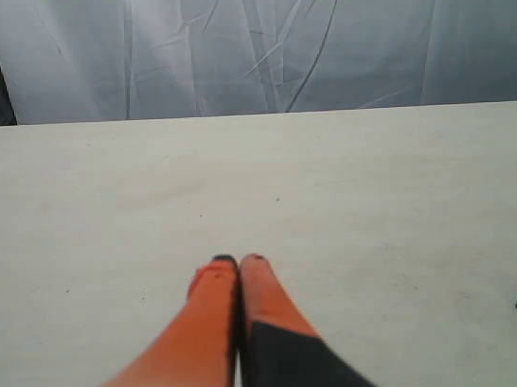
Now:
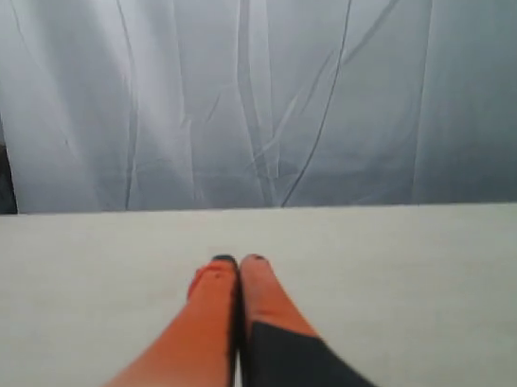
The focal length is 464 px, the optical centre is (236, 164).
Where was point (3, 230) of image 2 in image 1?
[3, 142]
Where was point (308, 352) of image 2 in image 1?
on the gripper
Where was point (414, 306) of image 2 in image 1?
[419, 204]
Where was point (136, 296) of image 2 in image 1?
[141, 202]
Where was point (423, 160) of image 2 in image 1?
[435, 60]
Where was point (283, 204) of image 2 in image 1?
[288, 110]
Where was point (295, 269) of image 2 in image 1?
[300, 172]
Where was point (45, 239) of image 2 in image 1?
[46, 150]
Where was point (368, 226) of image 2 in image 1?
[375, 129]
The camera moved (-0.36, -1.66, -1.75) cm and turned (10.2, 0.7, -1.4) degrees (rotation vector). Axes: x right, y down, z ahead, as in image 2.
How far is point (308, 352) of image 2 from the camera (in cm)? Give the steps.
Match in image 1: it moves with the camera, so can't triangulate
Depth ~ 7.6 cm
